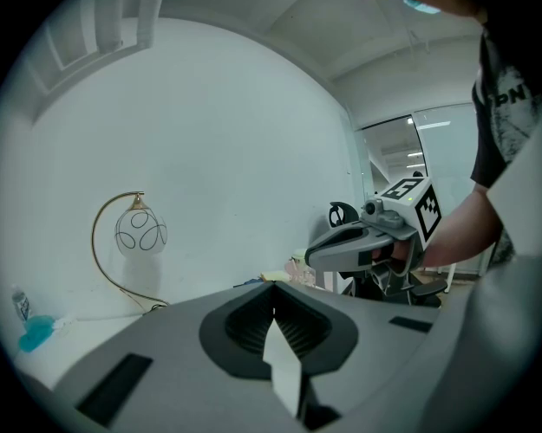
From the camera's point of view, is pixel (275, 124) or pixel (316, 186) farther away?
I'd go with pixel (316, 186).
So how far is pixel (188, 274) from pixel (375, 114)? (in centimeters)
Roughly 289.7 centimetres in a straight line.
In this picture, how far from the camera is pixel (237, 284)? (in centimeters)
It's about 52.4 centimetres away.
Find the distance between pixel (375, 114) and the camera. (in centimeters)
Pixel (375, 114) sits about 143.7 centimetres away.
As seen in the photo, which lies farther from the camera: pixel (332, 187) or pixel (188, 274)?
It would be pixel (332, 187).
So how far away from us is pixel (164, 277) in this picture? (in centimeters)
Depth: 36.0 centimetres.
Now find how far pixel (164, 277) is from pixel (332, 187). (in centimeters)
Close to 119.5 centimetres.
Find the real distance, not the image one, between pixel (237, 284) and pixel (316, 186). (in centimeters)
That's roughly 76.7 centimetres.
